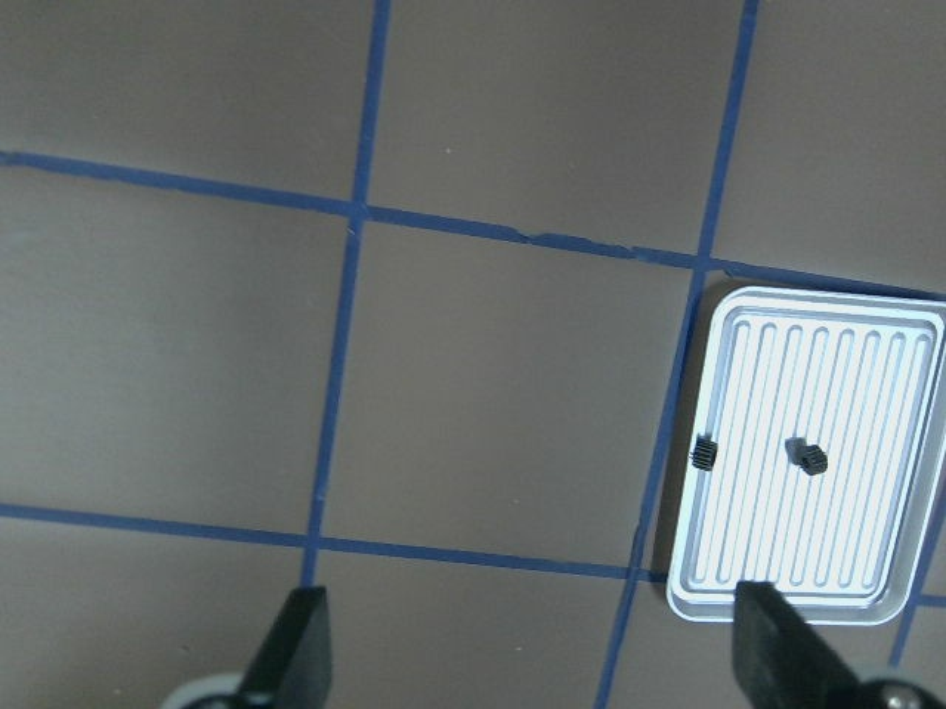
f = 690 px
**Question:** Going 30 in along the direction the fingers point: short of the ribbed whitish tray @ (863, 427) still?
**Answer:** no

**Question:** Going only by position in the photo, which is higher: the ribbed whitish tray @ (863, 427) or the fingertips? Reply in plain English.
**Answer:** The ribbed whitish tray @ (863, 427) is higher in the photo.

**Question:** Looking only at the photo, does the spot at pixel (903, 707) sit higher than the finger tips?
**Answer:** No.

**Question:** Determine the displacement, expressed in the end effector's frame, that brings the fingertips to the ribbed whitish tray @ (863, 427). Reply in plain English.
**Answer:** In the end effector's own frame, reaching the ribbed whitish tray @ (863, 427) takes a move of 275 mm to the right, 35 mm down and 349 mm forward.

